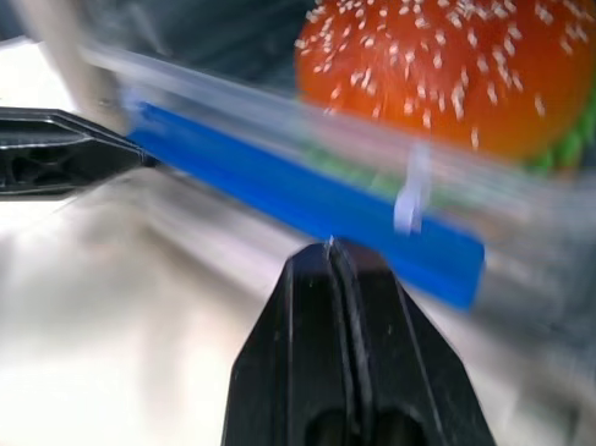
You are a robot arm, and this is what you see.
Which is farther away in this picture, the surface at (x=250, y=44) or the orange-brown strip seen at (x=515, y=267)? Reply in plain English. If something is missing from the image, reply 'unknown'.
unknown

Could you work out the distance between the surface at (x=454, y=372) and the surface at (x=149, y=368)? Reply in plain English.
The surface at (x=454, y=372) and the surface at (x=149, y=368) are 16.9 cm apart.

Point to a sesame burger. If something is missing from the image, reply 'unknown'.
(x=447, y=47)

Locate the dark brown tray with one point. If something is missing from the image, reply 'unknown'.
unknown

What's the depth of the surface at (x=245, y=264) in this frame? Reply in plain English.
The image puts the surface at (x=245, y=264) at a depth of 20.0 cm.

